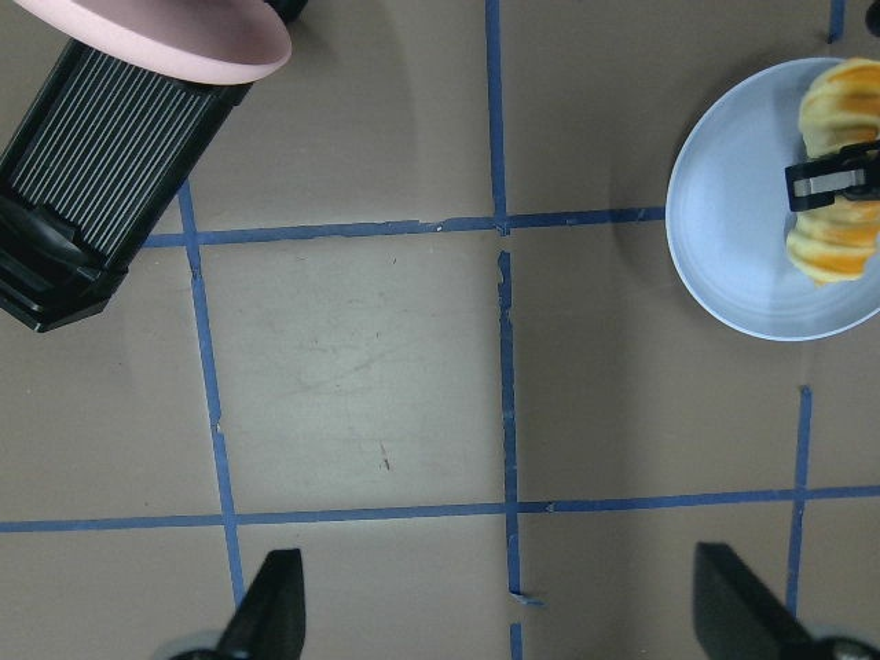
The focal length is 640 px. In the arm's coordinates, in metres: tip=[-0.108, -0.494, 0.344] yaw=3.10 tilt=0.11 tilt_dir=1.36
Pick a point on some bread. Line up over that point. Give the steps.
Bread: at (832, 239)
Where the gripper would land: (468, 308)
Gap right in the picture ~ 0.252 m
Gap up in the picture ~ 0.057 m
Picture right, in the arm's axes = (cos(yaw), sin(yaw)) = (cos(3.10), sin(3.10)) = (-0.999, 0.042)
Picture up, in the arm's axes = (-sin(yaw), cos(yaw)) = (-0.042, -0.999)
Move = gap right * picture right + gap up * picture up = 0.252 * (-0.999, 0.042) + 0.057 * (-0.042, -0.999) = (-0.254, -0.046) m
Target = tip + move = (-0.108, -0.494) + (-0.254, -0.046) = (-0.362, -0.540) m
Length of the move = sqrt((-0.254)**2 + (-0.046)**2) = 0.258 m
Already lined up (within 0.02 m)? 0.258 >= 0.02, so no
